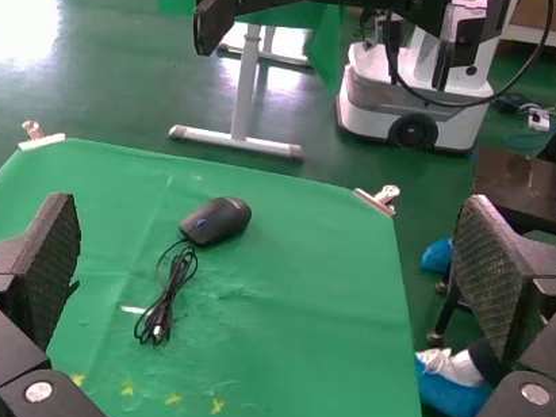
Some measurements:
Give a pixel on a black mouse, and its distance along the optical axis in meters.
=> <215, 218>, 0.76 metres
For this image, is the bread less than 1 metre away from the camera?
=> Can't see any bread
